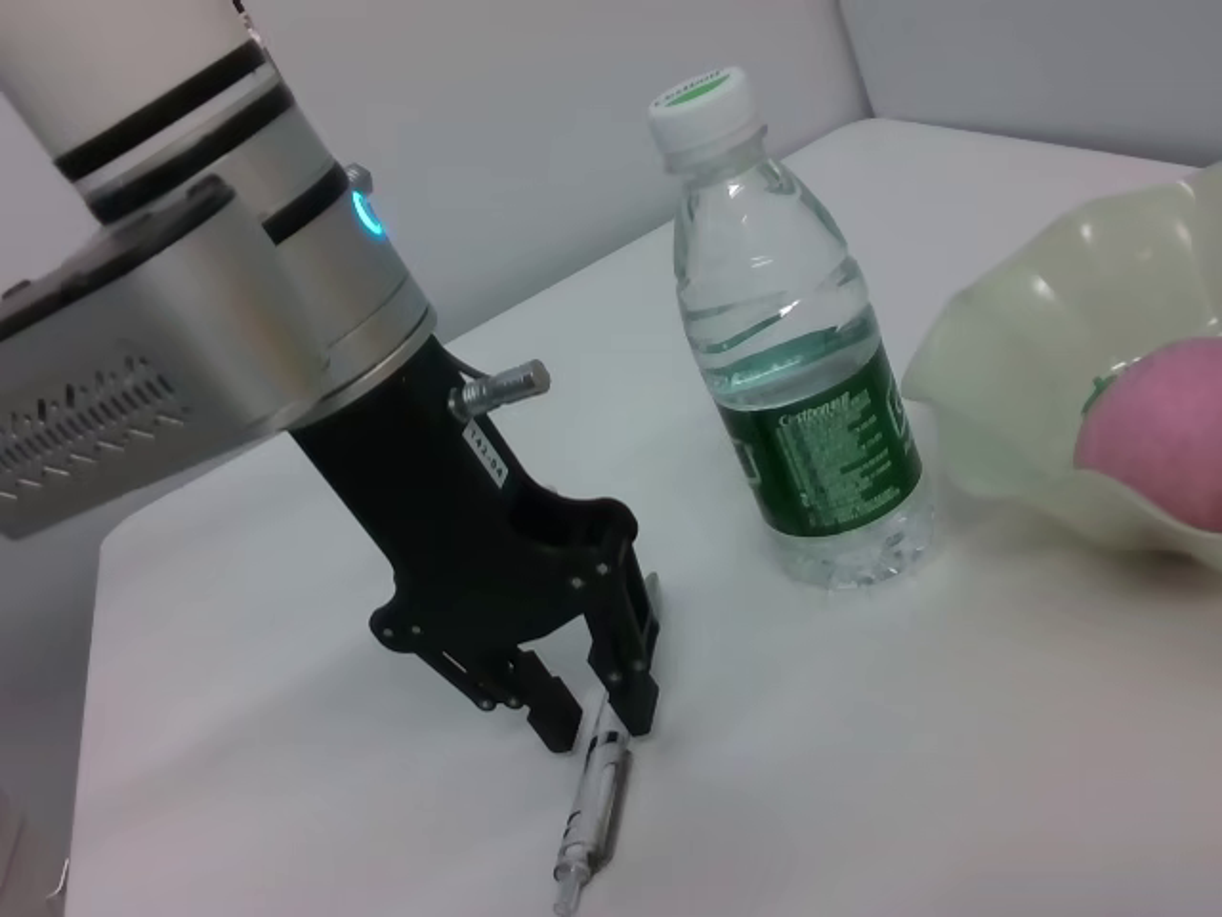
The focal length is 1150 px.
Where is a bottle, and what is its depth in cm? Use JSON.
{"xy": [802, 383], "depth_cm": 36.4}
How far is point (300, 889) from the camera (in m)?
0.395
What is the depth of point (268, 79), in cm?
26.9
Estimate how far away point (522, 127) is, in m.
0.781
